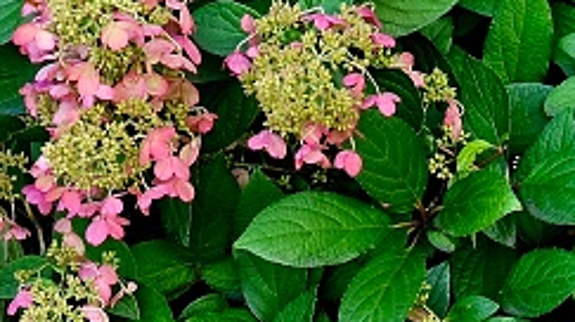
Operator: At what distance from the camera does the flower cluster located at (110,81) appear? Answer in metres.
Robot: 1.525 metres
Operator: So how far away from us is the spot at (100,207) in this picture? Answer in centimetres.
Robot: 158.5 centimetres
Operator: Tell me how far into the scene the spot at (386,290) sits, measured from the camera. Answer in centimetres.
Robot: 156.4 centimetres
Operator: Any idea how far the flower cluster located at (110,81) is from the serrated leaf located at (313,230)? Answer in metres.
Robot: 0.155 metres
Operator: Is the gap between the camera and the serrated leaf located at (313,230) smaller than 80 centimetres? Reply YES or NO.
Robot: NO
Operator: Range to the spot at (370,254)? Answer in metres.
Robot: 1.598 metres
